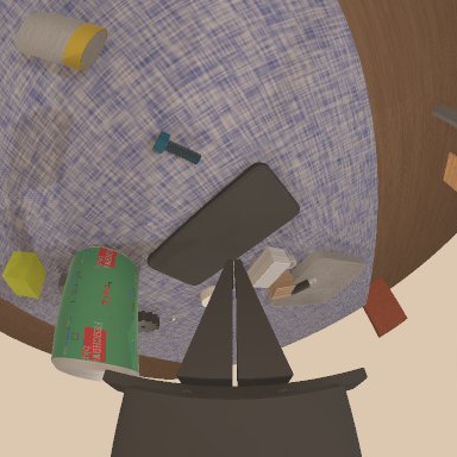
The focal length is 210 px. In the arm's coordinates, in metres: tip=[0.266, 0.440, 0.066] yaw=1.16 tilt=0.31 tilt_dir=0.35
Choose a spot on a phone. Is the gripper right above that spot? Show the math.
Phone: pixel (226, 226)
Spot straight below the gripper: (223, 223)
Offset right in the image ≈ 0.003 m
Offset up in the image ≈ -0.004 m
Image right, in the arm's axes = (cos(yaw), sin(yaw)) = (cos(1.16), sin(1.16)) = (0.399, 0.917)
Image up, in the arm's axes = (-sin(yaw), cos(yaw)) = (-0.917, 0.399)
Move = offset right · image right + offset up · image up = 0.003 · (0.399, 0.917) + (-0.004) · (-0.917, 0.399) = (0.005, 0.001) m
New position = tip + move = (0.266, 0.440) + (0.005, 0.001) = (0.271, 0.441) m
Distance to move = √(0.005² + 0.001²) = 0.005 m
Lined up (within 0.02 m)? 0.005 < 0.02, so yes
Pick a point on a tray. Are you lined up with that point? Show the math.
Tray: pixel (325, 275)
Spot straight below the gripper: (223, 223)
Offset right in the image ≈ 0.155 m
Offset up in the image ≈ -0.142 m
Image right, in the arm's axes = (cos(yaw), sin(yaw)) = (cos(1.16), sin(1.16)) = (0.399, 0.917)
Image up, in the arm's axes = (-sin(yaw), cos(yaw)) = (-0.917, 0.399)
Move = offset right · image right + offset up · image up = 0.155 · (0.399, 0.917) + (-0.142) · (-0.917, 0.399) = (0.192, 0.085) m
New position = tip + move = (0.266, 0.440) + (0.192, 0.085) = (0.458, 0.525) m
Distance to move = √(0.192² + 0.085²) = 0.210 m
Lined up (within 0.02 m)? 0.210 ≥ 0.02, so no
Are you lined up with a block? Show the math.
Block: pixel (268, 267)
Spot straight below the gripper: (223, 223)
Offset right in the image ≈ 0.042 m
Offset up in the image ≈ -0.057 m
Image right, in the arm's axes = (cos(yaw), sin(yaw)) = (cos(1.16), sin(1.16)) = (0.399, 0.917)
Image up, in the arm's axes = (-sin(yaw), cos(yaw)) = (-0.917, 0.399)
Move = offset right · image right + offset up · image up = 0.042 · (0.399, 0.917) + (-0.057) · (-0.917, 0.399) = (0.069, 0.016) m
New position = tip + move = (0.266, 0.440) + (0.069, 0.016) = (0.335, 0.456) m
Distance to move = √(0.069² + 0.016²) = 0.071 m
Lined up (within 0.02 m)? 0.071 ≥ 0.02, so no
